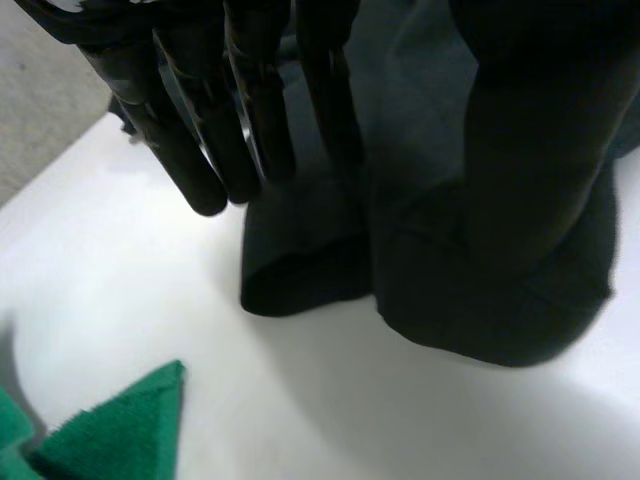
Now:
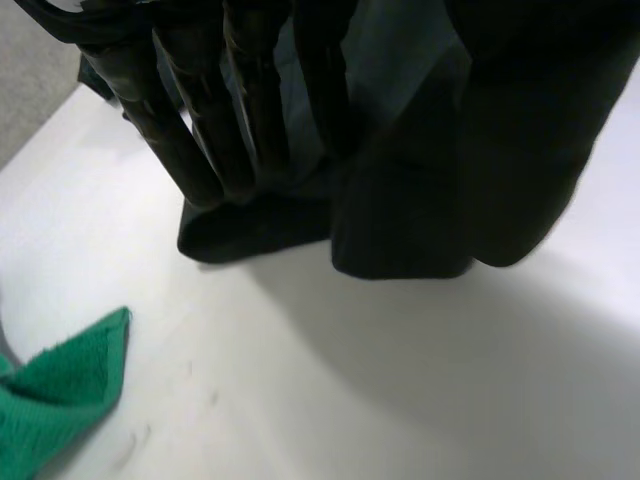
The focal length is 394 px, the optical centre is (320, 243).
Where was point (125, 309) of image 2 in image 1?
[178, 364]
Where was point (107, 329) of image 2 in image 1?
[159, 389]
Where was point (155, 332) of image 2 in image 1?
[220, 397]
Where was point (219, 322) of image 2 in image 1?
[311, 393]
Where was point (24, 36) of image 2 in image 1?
[65, 56]
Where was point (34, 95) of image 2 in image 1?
[66, 114]
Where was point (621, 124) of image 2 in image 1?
out of view
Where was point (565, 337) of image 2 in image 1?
out of view
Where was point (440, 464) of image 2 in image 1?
out of view
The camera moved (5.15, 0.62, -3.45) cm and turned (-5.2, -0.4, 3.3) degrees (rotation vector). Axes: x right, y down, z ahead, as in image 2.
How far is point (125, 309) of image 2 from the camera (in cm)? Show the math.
Same point in image 1: (178, 364)
Lens distortion: small
Corrected for the turn = (178, 364) rotated by (5.2, 0.4, -3.3) degrees = (190, 333)
Parallax in x = 190 - 125 = 65 px
Pixels from centre = 190 - 320 = -130 px
Depth = (focal length * move right - pixels from centre * move ahead) / parallax = (394 * 5.15 - (-130) * (-3.45)) / 65 = (2029.1 - 448.5) / 65 = 1580.6 / 65 = 24.3 cm
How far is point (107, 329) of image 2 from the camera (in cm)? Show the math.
Same point in image 1: (159, 389)
Lens distortion: small
Corrected for the turn = (159, 389) rotated by (5.2, 0.4, -3.3) degrees = (174, 358)
Parallax in x = 174 - 107 = 67 px
Pixels from centre = 174 - 320 = -146 px
Depth = (focal length * move right - pixels from centre * move ahead) / parallax = (394 * 5.15 - (-146) * (-3.45)) / 67 = (2029.1 - 503.7) / 67 = 1525.4 / 67 = 22.8 cm
